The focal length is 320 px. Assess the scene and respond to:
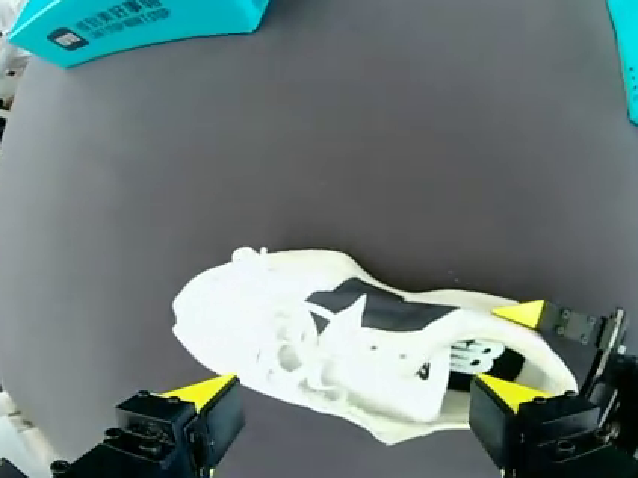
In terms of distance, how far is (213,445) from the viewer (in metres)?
0.082

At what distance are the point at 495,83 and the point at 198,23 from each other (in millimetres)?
295

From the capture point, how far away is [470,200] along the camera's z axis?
24.0 centimetres

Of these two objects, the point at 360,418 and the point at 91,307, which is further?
the point at 91,307

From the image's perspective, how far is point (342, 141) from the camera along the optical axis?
25.9 cm

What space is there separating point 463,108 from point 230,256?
24.1 cm

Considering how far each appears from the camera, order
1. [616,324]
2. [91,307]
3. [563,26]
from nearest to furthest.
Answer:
1. [616,324]
2. [563,26]
3. [91,307]

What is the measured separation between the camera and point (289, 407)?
266 mm

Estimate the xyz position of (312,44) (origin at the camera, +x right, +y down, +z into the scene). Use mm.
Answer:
(-12, -184, 264)

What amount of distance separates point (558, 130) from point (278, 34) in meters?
0.284

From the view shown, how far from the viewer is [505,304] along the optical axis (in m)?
0.223

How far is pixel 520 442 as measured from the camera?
5.8 cm

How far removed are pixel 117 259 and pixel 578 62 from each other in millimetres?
538

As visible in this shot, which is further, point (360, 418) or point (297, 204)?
point (297, 204)

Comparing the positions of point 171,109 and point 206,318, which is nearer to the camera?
point 206,318

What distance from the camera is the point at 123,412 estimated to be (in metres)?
0.062

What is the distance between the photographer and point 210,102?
0.920 feet

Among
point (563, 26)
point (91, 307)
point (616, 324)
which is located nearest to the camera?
point (616, 324)

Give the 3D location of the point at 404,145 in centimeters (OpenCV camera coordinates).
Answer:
(6.9, -7.8, 25.0)

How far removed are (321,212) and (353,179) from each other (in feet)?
0.123

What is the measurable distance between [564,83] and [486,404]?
1.028ft

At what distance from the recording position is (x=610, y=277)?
213 millimetres

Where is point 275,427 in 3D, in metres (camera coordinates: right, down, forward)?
(-0.046, 0.179, 0.269)
